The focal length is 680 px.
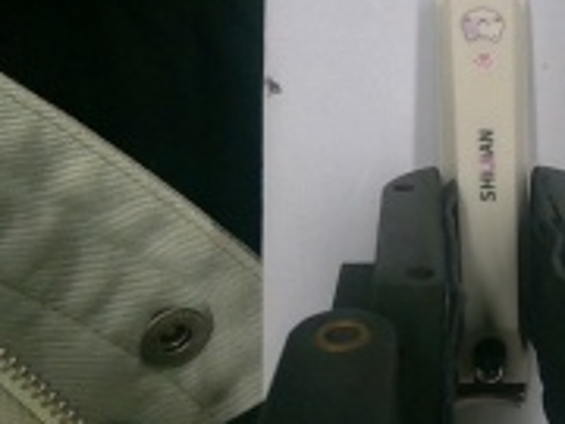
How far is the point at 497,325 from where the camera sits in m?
0.09

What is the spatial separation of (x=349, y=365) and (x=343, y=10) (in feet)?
0.26

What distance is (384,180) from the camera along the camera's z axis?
0.381 ft

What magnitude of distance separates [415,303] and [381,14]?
0.221 feet

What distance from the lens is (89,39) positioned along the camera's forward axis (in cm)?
19.6

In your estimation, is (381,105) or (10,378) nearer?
(381,105)

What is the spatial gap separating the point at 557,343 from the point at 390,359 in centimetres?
2.6

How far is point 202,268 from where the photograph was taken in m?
0.18

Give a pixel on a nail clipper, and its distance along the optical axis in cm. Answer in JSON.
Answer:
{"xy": [484, 190], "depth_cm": 8.8}

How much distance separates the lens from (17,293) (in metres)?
0.16

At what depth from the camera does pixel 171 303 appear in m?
0.18

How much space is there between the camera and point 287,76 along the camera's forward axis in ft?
0.41

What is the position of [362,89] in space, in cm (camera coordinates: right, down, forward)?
(1.4, -2.2, 12.0)

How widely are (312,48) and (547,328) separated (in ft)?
0.22

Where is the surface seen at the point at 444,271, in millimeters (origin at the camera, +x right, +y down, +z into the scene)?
(18, 7, 73)

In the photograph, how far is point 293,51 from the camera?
0.408ft

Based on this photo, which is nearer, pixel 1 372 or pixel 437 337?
pixel 437 337

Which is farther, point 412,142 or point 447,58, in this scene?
point 412,142
